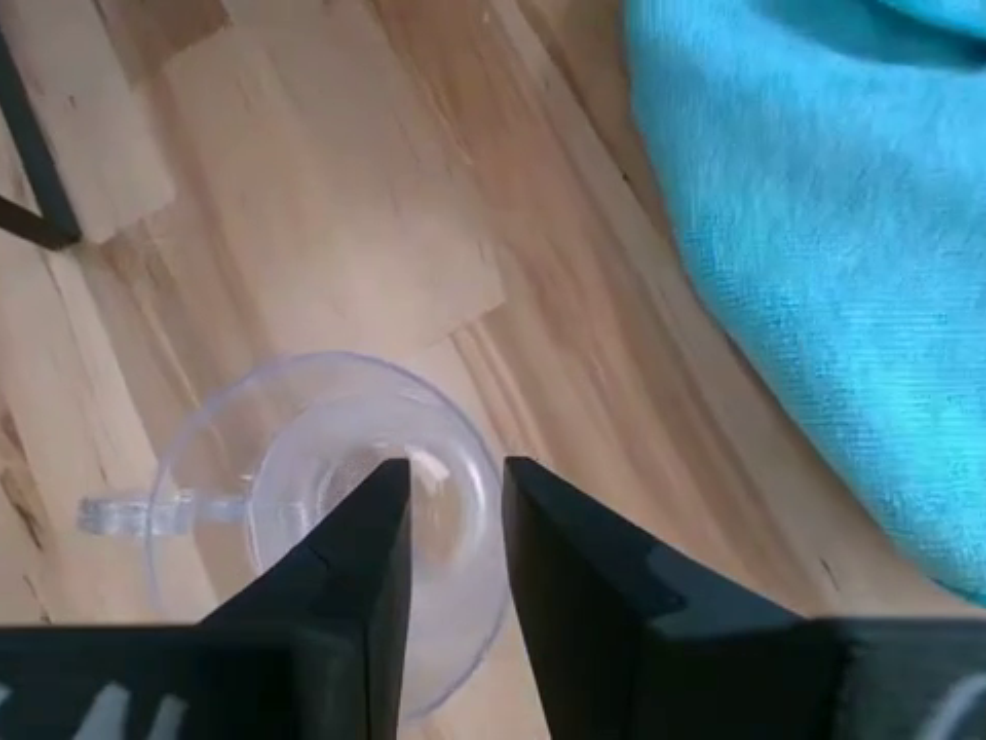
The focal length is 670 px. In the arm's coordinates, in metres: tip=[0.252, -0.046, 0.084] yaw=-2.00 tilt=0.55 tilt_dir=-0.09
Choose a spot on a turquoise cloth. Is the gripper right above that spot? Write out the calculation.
Turquoise cloth: pixel (843, 114)
Going straight down, the gripper lands at: (499, 481)
Gap right in the image: about 0.093 m
Gap up in the image: about 0.095 m
Image right, in the arm's axes = (cos(yaw), sin(yaw)) = (cos(-2.00), sin(-2.00)) = (-0.416, -0.909)
Image up, in the arm's axes = (-sin(yaw), cos(yaw)) = (0.909, -0.416)
Move = gap right * image right + gap up * image up = 0.093 * (-0.416, -0.909) + 0.095 * (0.909, -0.416) = (0.048, -0.124) m
Target = tip + move = (0.252, -0.046) + (0.048, -0.124) = (0.300, -0.170) m
Distance to move = sqrt(0.048^2 + (-0.124)^2) = 0.133 m
Lined up (within 0.02 m)? 0.133 >= 0.02, so no
